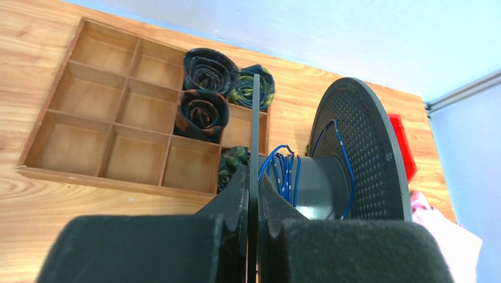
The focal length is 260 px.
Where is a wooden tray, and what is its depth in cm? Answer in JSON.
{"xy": [115, 150], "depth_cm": 40.6}
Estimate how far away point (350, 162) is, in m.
0.154
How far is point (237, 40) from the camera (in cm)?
56.7
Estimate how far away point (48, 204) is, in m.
0.352
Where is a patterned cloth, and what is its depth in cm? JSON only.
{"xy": [202, 114], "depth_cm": 44.7}
